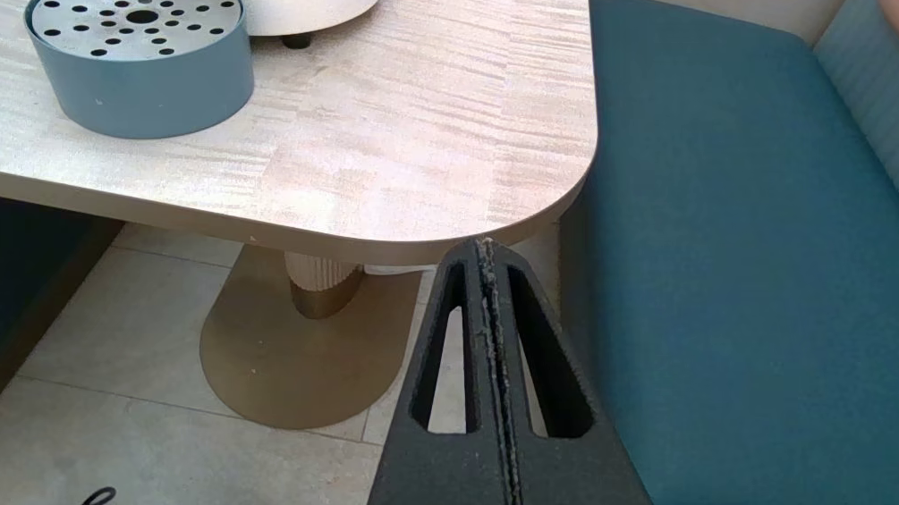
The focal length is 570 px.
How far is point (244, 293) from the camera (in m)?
1.164
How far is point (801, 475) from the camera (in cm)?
59.3
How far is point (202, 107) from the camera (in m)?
0.339
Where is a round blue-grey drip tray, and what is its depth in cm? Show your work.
Location: (142, 51)
Opposite edges: (42, 66), (248, 36)
Size in the image = sqrt((248 - 42)**2 + (66 - 36)**2) = 208 px
Real size ~ 11.3 cm
Depth = focal length * real size / size in the image = 570 * 11.3 / 208 = 31.0 cm
